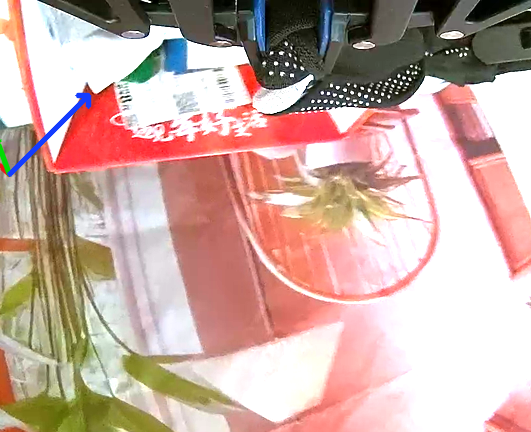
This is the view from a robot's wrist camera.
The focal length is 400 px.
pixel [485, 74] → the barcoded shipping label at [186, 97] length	29 cm
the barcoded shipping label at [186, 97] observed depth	39 cm
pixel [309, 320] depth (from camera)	64 cm
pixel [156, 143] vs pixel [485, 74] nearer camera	Pixel [485, 74]
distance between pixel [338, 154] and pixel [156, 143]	49 cm
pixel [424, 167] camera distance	85 cm
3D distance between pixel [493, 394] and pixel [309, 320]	47 cm
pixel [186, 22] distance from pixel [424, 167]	86 cm
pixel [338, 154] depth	78 cm
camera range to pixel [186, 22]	8 cm
